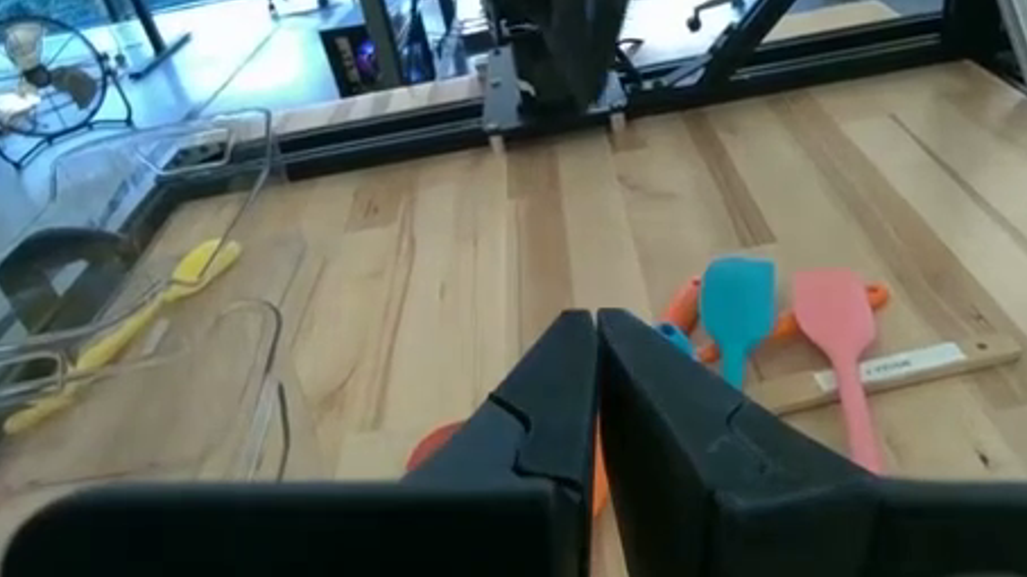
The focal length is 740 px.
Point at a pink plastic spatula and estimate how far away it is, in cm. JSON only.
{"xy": [829, 290], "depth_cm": 39.0}
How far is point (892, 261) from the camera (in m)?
0.427
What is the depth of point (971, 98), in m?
0.569
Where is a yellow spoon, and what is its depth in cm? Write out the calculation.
Pixel: (191, 279)
Edge pixels: (8, 434), (228, 242)
Apparent size = sqrt((228 - 8)^2 + (434 - 242)^2) = 292 px
True size: about 19.9 cm
Depth = focal length * true size / apparent size = 740 * 19.9 / 292 = 50.4 cm
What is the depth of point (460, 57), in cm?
267.5
